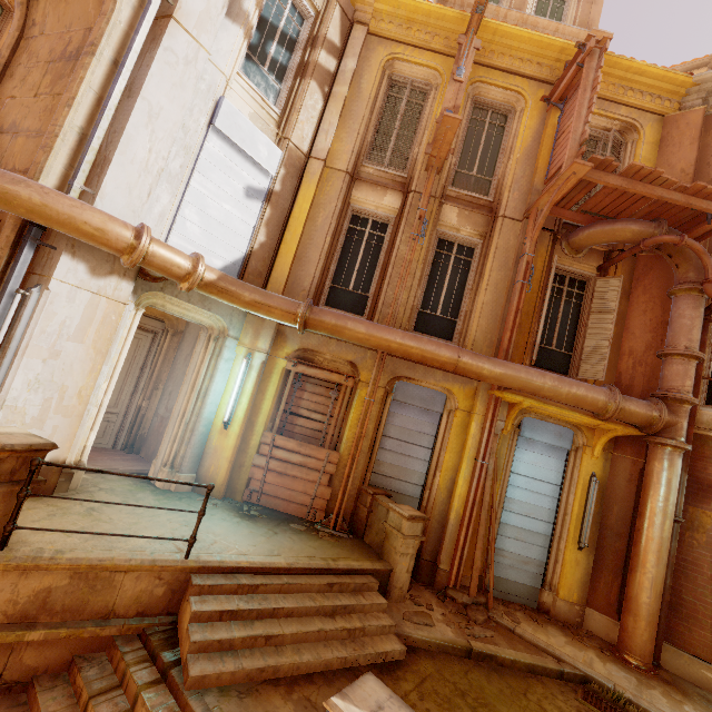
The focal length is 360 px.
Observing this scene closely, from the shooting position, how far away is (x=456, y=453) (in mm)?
7773

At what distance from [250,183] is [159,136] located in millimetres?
1859

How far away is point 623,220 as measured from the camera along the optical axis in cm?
759

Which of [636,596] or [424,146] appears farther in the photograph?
[424,146]

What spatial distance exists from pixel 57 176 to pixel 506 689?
999 centimetres

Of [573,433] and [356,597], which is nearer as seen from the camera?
[356,597]

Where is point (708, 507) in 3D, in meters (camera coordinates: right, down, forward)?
(6.74, 2.91, 6.82)

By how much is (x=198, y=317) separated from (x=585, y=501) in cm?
907

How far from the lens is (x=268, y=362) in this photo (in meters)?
7.91

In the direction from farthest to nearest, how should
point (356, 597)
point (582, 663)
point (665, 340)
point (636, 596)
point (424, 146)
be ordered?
point (424, 146), point (665, 340), point (636, 596), point (582, 663), point (356, 597)

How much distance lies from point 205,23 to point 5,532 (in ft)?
27.1

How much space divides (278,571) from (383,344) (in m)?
4.16

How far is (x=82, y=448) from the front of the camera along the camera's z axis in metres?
5.93

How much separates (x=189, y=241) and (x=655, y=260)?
10286 mm

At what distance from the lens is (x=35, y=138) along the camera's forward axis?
18.3 ft

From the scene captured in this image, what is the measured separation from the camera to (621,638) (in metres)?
6.59

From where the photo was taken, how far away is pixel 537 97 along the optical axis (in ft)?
29.7

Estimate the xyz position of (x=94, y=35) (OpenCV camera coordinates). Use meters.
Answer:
(-4.05, -4.97, 5.51)

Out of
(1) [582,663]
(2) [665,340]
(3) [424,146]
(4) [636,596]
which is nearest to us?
(1) [582,663]

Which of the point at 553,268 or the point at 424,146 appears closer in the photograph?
the point at 553,268

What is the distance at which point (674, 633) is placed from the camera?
6621mm

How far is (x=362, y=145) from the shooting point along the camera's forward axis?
8.94 metres

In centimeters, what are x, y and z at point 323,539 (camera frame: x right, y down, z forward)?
(-63, 349, 679)
